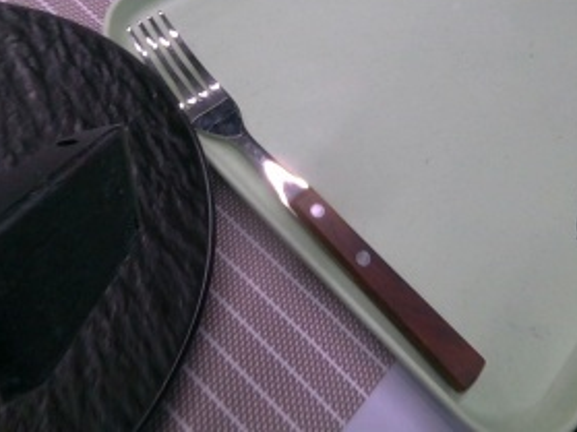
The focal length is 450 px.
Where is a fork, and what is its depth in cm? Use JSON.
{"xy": [207, 106], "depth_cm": 20.4}
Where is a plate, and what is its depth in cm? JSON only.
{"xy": [11, 79], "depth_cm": 18.5}
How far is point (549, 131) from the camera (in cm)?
23.2
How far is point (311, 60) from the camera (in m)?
0.228
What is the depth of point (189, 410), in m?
0.157
